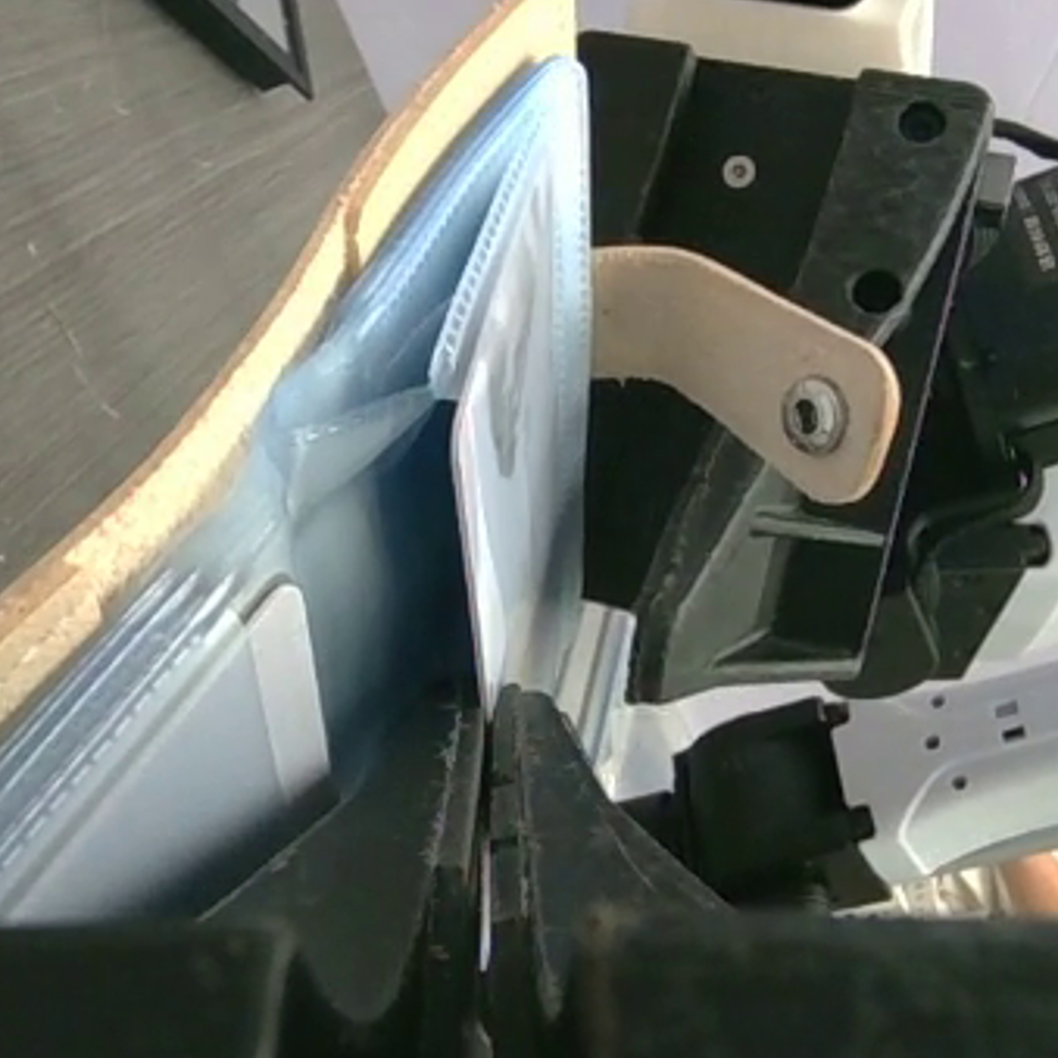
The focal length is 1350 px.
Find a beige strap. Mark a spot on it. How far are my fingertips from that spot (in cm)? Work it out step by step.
Where the fingertips would meet: at (474, 706), depth ≈ 14.9 cm
Beige strap: at (700, 332), depth ≈ 18.7 cm
Ahead = object depth - fingertip depth = 18.7 - 14.9 = 3.8 cm
Right of the fingertips ≈ 3.1 cm
Down from the fingertips ≈ -4.7 cm
Total distance = √(ahead² + right² + down²) = √(3.8² + 3.1² + (-4.7)²) = 6.8 cm
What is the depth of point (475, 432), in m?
0.13
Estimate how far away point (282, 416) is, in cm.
11.3
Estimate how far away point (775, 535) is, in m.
0.21
